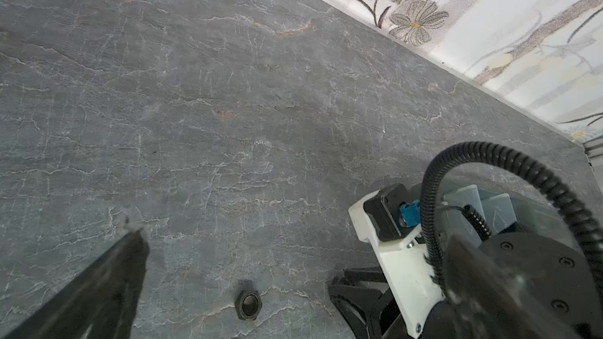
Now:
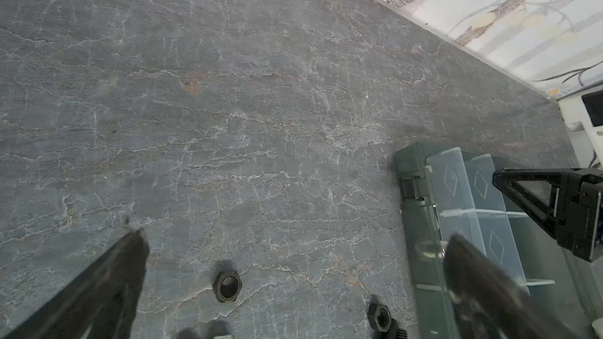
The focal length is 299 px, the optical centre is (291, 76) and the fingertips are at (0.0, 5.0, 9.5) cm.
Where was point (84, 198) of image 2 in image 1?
[127, 210]
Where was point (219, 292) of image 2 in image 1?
[240, 310]
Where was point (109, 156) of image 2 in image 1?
[150, 174]
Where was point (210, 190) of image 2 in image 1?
[235, 211]
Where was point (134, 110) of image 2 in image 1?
[173, 134]
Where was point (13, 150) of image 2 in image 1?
[72, 164]
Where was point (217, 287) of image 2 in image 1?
[239, 305]
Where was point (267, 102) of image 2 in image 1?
[289, 132]
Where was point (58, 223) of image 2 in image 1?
[104, 231]
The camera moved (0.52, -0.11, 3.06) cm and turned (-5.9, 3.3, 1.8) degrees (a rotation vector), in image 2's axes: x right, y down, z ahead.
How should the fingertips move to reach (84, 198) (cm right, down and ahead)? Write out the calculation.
In image 1: (127, 210)
Lens distortion: small
With the camera's turn undone = (127, 210) rotated by (5.9, -3.3, -1.8) degrees = (115, 183)
Parallax in x = 115 - 84 = 31 px
Pixels from centre = 115 - 291 = -176 px
Depth = (focal length * move right - pixels from centre * move ahead) / parallax = (299 * 0.52 - (-176) * 3.06) / 31 = (155.48 - (-538.56)) / 31 = 694.04 / 31 = 22.4 cm
Right of the camera: about -15.5 cm
Down from the camera: about 8.5 cm
Offset = (right, down, depth) - fingertips = (-15.5, 8.5, 22.4) - (0.0, 5.0, 9.5) = (-15.5, 3.5, 12.9) cm
Would the fingertips close on that exact spot? no
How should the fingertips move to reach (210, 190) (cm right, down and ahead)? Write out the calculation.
In image 1: (235, 211)
Lens distortion: small
With the camera's turn undone = (235, 211) rotated by (5.9, -3.3, -1.8) degrees = (223, 179)
Parallax in x = 223 - 210 = 13 px
Pixels from centre = 223 - 291 = -68 px
Depth = (focal length * move right - pixels from centre * move ahead) / parallax = (299 * 0.52 - (-68) * 3.06) / 13 = (155.48 - (-208.08)) / 13 = 363.56 / 13 = 28.0 cm
Right of the camera: about -7.5 cm
Down from the camera: about 9.9 cm
Offset = (right, down, depth) - fingertips = (-7.5, 9.9, 28.0) - (0.0, 5.0, 9.5) = (-7.5, 4.9, 18.5) cm
Would the fingertips close on that exact spot? no
